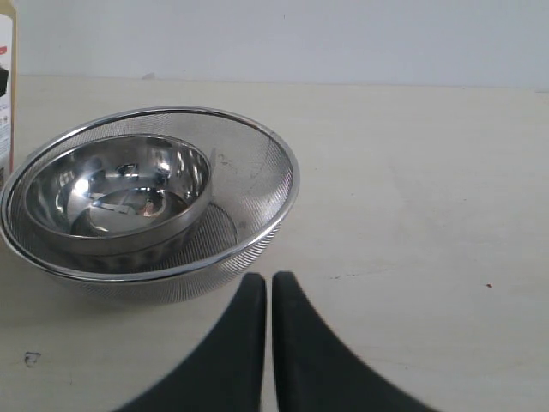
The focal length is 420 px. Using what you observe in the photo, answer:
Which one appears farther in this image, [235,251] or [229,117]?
[229,117]

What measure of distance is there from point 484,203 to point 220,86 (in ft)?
1.266

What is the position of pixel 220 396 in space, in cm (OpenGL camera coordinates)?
(-0.8, -3.0, -6.2)

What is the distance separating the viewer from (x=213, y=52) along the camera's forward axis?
60.9 centimetres

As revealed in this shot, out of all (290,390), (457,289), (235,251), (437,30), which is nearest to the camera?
(290,390)

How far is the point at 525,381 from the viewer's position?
0.267 metres

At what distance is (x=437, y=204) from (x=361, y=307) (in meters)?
0.150

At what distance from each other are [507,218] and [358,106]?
0.817 ft

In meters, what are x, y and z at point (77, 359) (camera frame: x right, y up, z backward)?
(-0.127, -0.110, -0.275)

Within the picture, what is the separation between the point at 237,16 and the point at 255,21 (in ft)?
0.082

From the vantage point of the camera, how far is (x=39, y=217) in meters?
0.292

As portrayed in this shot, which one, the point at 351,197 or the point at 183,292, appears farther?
the point at 351,197

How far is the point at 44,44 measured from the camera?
1.999 feet

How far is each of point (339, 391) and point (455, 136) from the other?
49.8 centimetres

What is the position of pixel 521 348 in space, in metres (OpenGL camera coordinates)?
(0.166, -0.106, -0.286)

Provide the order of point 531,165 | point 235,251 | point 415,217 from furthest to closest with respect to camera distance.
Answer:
point 531,165 > point 415,217 > point 235,251

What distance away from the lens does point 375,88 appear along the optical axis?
0.614 m

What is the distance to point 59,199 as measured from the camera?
31.6 centimetres

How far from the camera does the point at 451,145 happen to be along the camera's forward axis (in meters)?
0.491

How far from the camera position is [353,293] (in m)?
0.319

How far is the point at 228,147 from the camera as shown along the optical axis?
0.363m

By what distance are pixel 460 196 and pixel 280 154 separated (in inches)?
7.78
